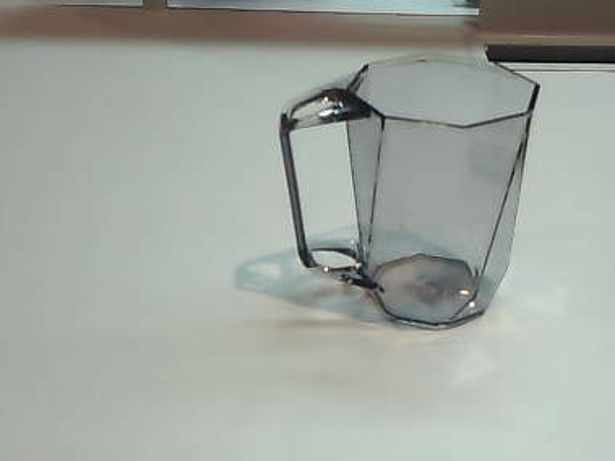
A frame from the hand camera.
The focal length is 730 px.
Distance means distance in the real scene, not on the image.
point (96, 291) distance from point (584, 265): 10 inches
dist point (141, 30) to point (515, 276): 19 inches
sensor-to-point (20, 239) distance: 16 inches
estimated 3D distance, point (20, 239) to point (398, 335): 8 inches
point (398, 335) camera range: 13 inches
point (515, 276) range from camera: 14 inches
